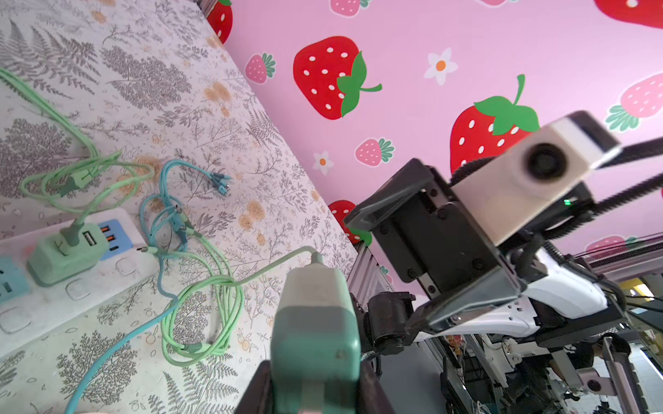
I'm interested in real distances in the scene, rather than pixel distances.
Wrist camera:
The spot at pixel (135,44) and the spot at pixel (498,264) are 58 centimeters apart.
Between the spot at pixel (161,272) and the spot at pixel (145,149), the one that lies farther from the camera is the spot at pixel (145,149).
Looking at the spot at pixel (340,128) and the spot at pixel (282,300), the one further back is the spot at pixel (340,128).
